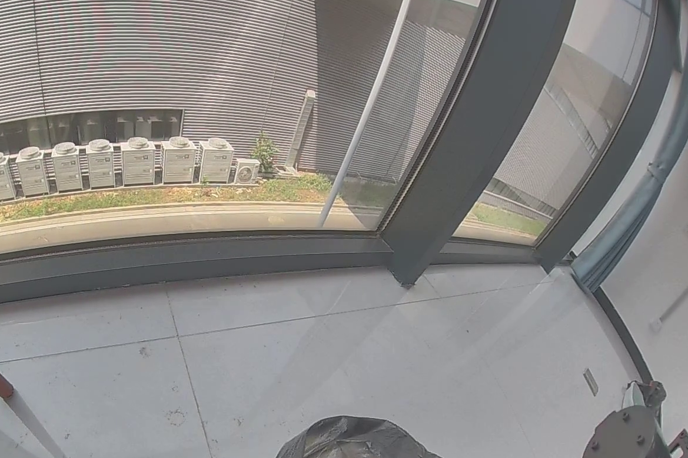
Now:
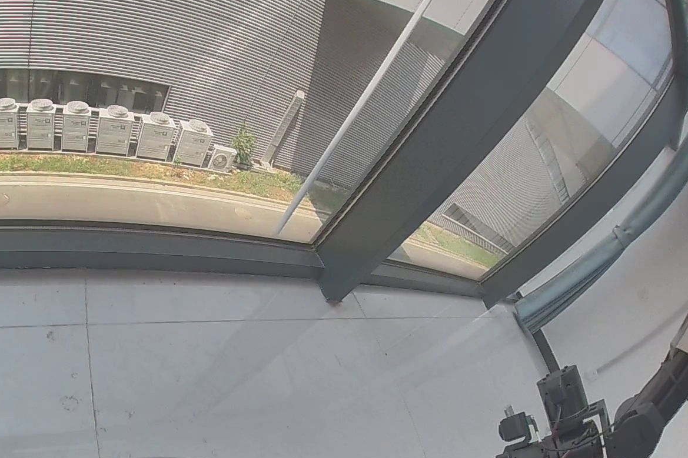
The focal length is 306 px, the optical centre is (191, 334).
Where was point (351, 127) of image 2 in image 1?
[367, 114]
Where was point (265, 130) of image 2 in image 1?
[283, 135]
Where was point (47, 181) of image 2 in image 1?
[81, 222]
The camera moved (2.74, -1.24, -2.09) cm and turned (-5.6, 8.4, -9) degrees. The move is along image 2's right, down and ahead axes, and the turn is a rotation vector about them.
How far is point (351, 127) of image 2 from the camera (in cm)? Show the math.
In image 1: (367, 114)
Lens distortion: too large to triangulate
Depth by eye ≈ 56.1 cm
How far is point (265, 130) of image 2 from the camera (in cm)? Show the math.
In image 1: (283, 135)
Lens distortion: too large to triangulate
Depth by eye ≈ 55.0 cm
